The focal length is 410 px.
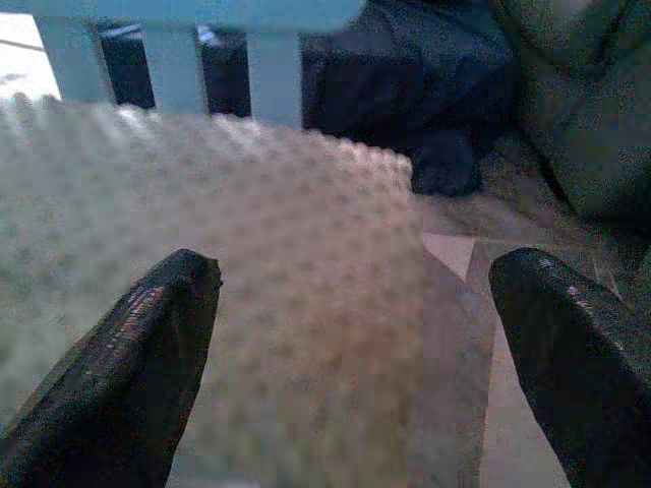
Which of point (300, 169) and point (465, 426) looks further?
point (465, 426)

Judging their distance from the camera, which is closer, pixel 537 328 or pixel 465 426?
pixel 537 328

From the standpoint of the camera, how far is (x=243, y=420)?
17.9cm

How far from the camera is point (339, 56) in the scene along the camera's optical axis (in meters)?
0.77

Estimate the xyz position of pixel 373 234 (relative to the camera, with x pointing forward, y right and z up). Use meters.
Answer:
(0.249, 0.029, 0.004)

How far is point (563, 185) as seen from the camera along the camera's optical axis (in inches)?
31.52

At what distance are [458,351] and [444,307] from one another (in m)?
0.08

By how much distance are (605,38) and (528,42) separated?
188 millimetres

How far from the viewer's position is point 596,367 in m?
0.07

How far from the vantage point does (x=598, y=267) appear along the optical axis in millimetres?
753

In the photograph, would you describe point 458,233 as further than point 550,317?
Yes

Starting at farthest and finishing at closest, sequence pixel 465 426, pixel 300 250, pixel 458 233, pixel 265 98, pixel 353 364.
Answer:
pixel 458 233 → pixel 465 426 → pixel 265 98 → pixel 300 250 → pixel 353 364

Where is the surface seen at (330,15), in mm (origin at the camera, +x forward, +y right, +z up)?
(312, 3, 170)

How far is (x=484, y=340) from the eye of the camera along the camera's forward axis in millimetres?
647

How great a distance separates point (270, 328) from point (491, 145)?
867 mm

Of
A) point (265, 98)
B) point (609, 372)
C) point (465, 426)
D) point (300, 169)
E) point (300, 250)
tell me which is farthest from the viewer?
point (465, 426)

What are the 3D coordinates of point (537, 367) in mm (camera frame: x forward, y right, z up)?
(83, 42, -25)

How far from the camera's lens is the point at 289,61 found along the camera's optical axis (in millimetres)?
339

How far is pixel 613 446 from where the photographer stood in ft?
0.21

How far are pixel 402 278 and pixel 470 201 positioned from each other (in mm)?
660

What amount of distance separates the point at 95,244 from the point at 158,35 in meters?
0.20

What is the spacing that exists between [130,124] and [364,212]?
0.18 m

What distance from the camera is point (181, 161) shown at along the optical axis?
26.7 centimetres
